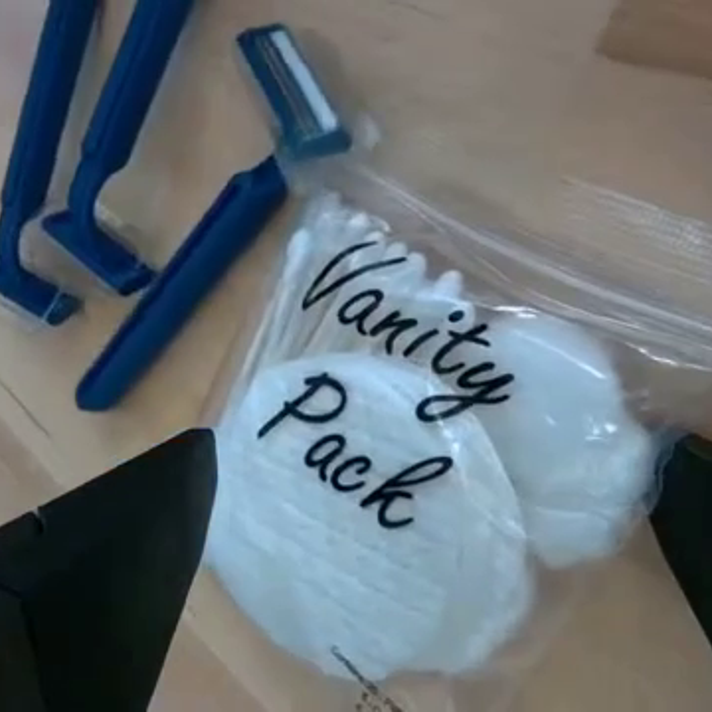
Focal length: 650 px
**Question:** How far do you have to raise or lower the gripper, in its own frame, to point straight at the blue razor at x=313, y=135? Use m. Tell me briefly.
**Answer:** It's 0.051 m up.

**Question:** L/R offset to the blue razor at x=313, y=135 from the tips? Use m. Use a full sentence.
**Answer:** Measured sideways from the fingers, the position of the blue razor at x=313, y=135 is 0.024 m left.

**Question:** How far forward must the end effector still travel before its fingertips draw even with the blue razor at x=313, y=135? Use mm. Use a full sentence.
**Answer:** The forward distance from the fingertips along the gripper's axis to the blue razor at x=313, y=135 is 34 mm.

